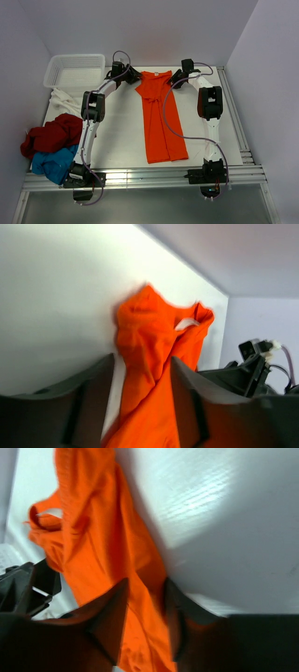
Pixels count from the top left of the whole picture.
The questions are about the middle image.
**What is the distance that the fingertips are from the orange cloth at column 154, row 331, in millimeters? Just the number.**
29

